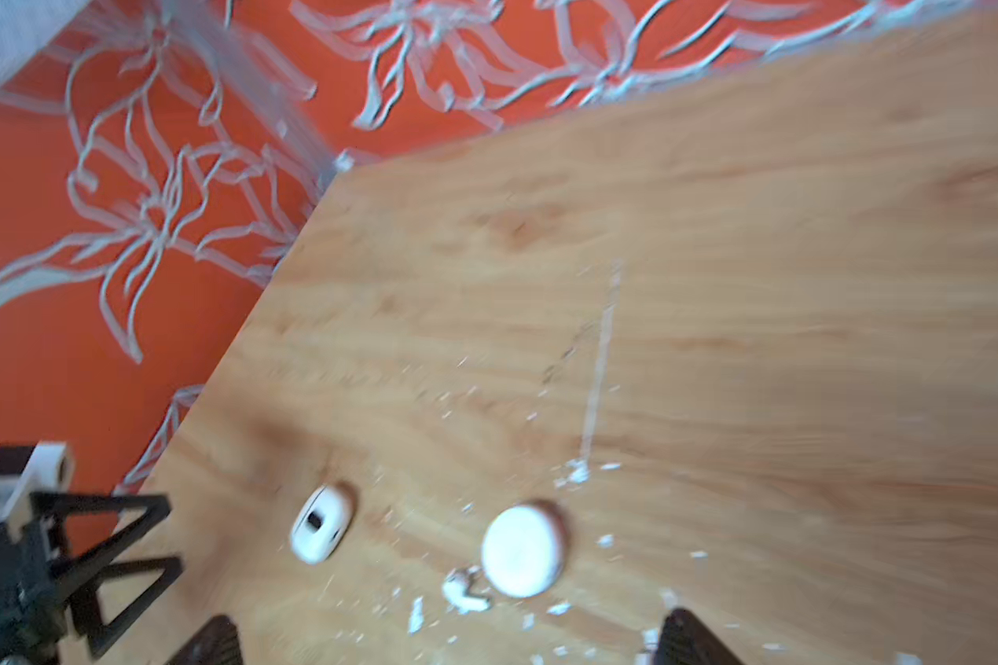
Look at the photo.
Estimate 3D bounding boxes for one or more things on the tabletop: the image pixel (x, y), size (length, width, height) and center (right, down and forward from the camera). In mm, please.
1. white round object: [522, 549]; [47, 46, 21]; [16, 126, 320] mm

